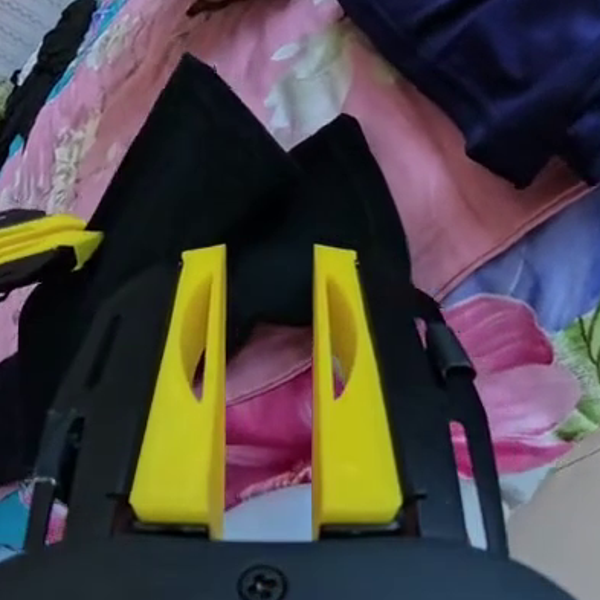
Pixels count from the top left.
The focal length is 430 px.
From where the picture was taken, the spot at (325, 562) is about 5.1 centimetres away.
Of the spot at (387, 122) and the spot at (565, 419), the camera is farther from the spot at (387, 122).
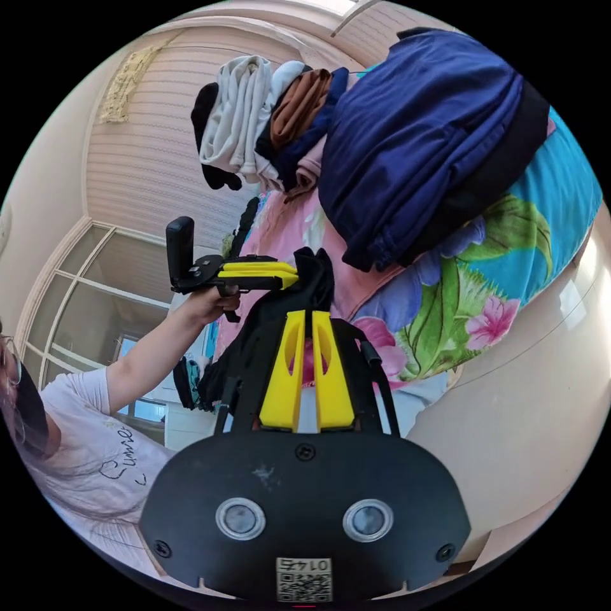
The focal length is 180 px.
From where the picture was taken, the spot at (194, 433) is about 134.7 centimetres away.
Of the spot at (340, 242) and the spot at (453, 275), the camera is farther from the spot at (340, 242).
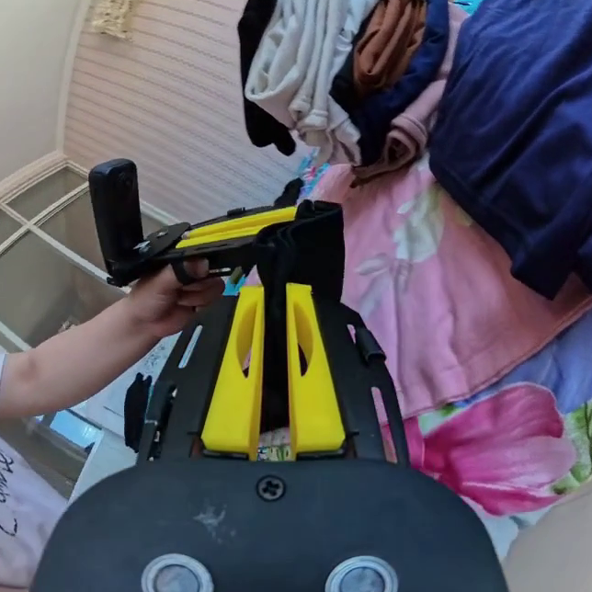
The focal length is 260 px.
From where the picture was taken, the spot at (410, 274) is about 26.7 centimetres away.
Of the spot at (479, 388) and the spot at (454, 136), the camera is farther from the spot at (454, 136).
